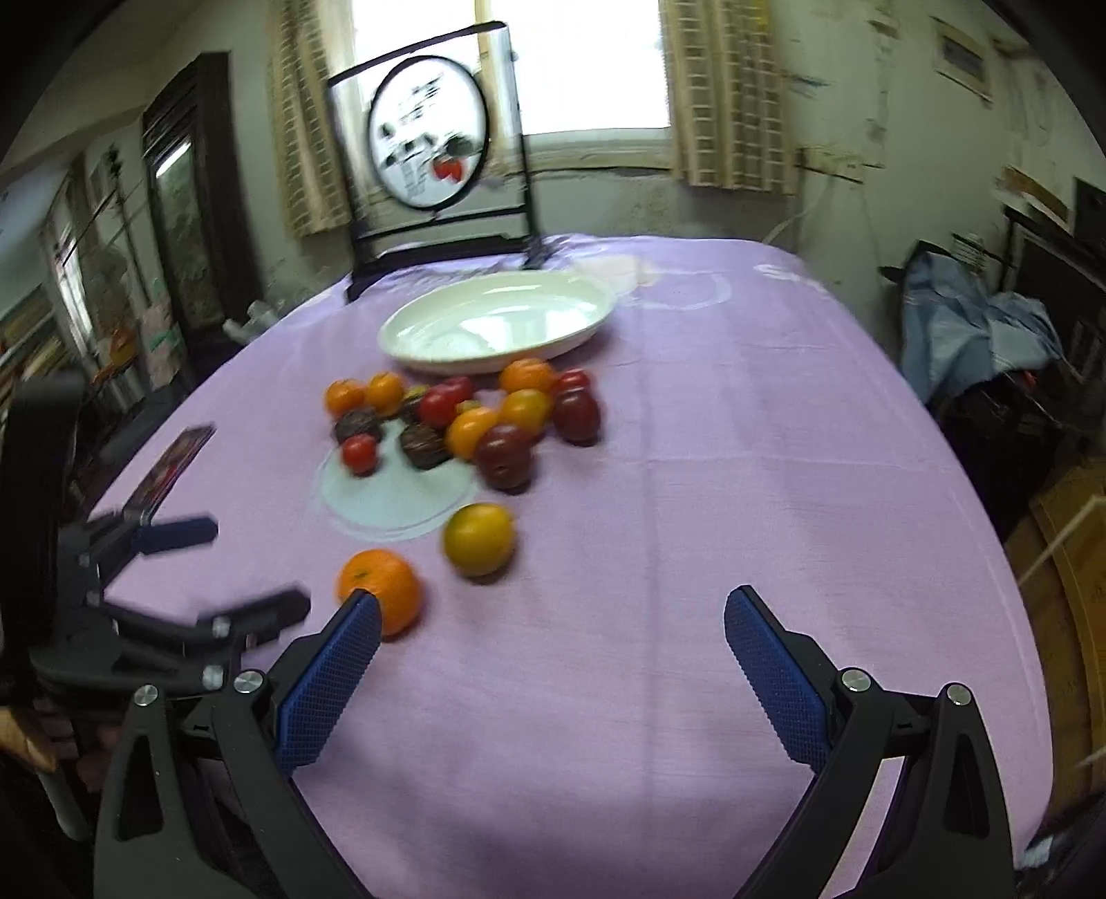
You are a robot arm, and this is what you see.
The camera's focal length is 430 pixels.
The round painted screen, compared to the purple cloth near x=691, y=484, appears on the left side in the image.
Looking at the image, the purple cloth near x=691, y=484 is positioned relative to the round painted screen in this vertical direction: down.
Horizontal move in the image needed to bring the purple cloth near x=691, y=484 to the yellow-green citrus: left.
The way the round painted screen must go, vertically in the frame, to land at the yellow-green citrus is down.
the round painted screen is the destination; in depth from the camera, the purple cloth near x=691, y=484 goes farther
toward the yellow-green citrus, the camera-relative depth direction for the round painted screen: closer
